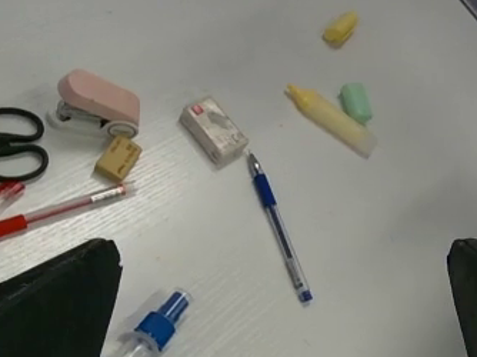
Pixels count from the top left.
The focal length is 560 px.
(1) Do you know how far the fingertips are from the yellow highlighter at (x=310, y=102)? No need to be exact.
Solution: ~39 centimetres
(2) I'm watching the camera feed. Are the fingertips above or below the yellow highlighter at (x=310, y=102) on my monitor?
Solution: below
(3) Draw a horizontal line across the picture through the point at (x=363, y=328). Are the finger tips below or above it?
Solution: above
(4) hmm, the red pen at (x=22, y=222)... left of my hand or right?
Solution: left
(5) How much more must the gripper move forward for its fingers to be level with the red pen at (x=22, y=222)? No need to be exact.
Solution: ~13 centimetres
